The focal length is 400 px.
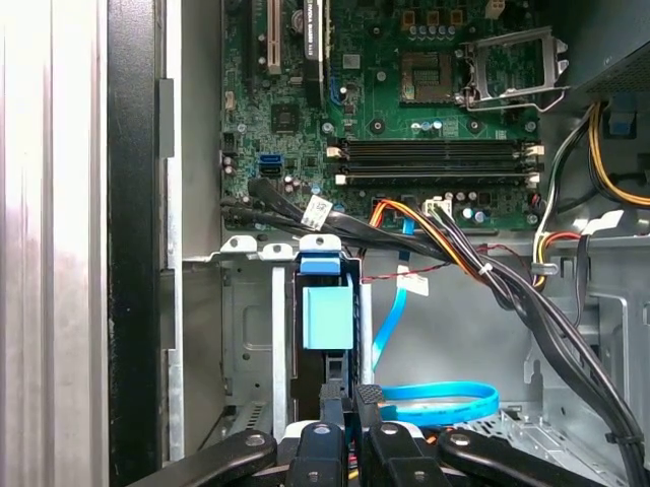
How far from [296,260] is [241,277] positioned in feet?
0.522

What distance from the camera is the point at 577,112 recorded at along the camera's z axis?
0.315 m

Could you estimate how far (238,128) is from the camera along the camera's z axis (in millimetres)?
307

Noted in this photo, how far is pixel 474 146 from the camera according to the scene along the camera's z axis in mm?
302

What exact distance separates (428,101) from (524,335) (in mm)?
201

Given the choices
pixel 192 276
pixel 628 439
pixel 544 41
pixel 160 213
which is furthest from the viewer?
pixel 544 41

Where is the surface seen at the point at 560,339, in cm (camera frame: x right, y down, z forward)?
(12.6, 4.8, 21.2)

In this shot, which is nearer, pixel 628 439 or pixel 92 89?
pixel 628 439

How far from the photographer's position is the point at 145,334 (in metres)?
0.153

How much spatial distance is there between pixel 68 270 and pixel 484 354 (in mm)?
347

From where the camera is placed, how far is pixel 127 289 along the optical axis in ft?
0.500

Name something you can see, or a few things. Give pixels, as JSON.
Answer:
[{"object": "blue flat cable", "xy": [447, 413]}]

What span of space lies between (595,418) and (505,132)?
0.208 meters

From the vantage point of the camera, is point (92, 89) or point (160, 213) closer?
point (160, 213)

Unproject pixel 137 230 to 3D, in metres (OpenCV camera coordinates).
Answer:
(-0.070, -0.007, 0.153)

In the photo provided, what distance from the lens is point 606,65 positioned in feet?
0.801

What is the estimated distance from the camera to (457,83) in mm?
308

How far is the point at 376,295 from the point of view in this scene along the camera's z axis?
326mm
